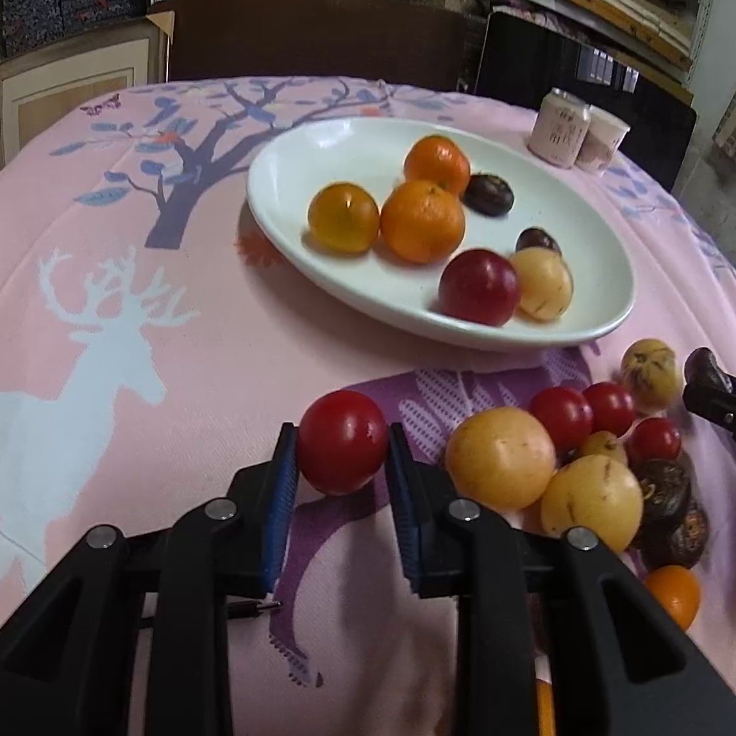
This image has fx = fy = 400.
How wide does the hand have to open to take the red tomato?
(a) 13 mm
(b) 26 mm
b

